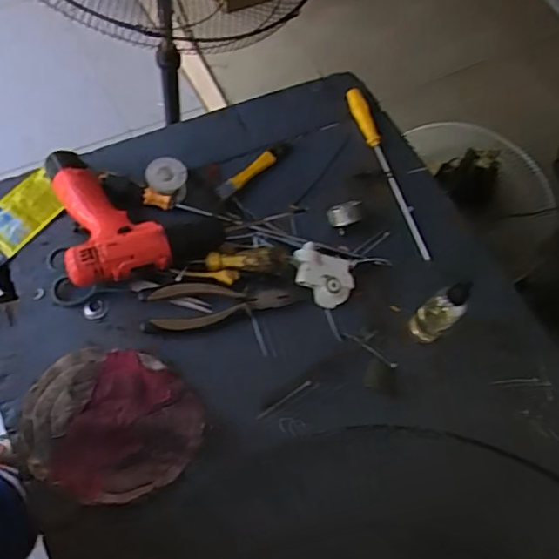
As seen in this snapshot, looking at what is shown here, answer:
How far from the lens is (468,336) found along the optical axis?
0.724m

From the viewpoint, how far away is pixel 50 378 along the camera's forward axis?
0.625 m

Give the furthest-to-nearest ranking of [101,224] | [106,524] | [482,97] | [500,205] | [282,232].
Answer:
[482,97]
[500,205]
[282,232]
[101,224]
[106,524]

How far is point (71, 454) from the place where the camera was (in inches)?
23.26

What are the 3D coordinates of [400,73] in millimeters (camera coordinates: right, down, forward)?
(361, -616, 1651)

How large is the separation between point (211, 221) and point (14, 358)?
11.29 inches

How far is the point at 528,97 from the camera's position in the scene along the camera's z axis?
1.534m

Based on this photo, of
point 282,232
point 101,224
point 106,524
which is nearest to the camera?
point 106,524

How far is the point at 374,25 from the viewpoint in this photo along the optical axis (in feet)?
5.494

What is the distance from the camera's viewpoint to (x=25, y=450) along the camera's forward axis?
591 mm

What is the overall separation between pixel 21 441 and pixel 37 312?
0.152 m

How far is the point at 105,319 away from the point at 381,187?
0.421 meters

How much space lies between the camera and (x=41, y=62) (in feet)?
5.708

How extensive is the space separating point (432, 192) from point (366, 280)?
0.197m

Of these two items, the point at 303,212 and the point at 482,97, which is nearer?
the point at 303,212

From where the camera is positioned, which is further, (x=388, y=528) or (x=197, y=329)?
(x=197, y=329)

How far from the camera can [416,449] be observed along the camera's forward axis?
59.3cm

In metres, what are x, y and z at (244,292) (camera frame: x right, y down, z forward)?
(-0.044, 0.017, 0.686)

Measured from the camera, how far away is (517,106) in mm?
1545

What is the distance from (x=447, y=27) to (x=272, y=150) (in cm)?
113.9

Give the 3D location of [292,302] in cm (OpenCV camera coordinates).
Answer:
(1.7, 2.9, 70.1)

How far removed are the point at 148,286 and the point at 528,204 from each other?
826mm

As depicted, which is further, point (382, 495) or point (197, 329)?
point (197, 329)
